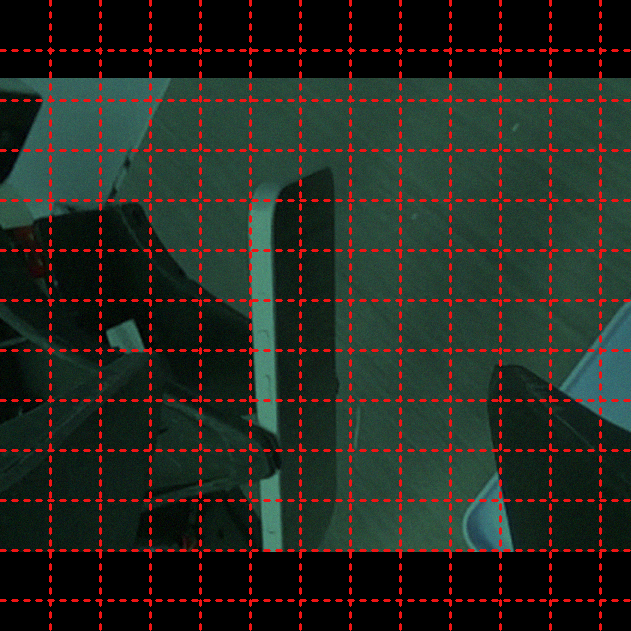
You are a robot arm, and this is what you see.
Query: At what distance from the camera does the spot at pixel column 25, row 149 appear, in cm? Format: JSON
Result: {"value_cm": 63}
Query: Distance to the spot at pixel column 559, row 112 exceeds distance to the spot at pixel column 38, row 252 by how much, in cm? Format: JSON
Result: {"value_cm": 7}
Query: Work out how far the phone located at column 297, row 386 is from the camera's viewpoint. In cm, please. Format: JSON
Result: {"value_cm": 23}
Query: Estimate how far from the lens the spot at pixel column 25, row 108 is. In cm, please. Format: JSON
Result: {"value_cm": 26}
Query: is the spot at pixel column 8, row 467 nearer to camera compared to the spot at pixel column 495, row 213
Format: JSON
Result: {"value": true}
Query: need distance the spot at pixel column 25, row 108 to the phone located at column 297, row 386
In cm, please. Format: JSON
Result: {"value_cm": 14}
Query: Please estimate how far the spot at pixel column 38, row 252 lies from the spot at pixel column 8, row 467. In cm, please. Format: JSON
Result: {"value_cm": 20}
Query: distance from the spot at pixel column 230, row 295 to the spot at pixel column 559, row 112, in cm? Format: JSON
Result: {"value_cm": 25}
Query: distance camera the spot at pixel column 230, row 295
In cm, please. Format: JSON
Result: {"value_cm": 51}
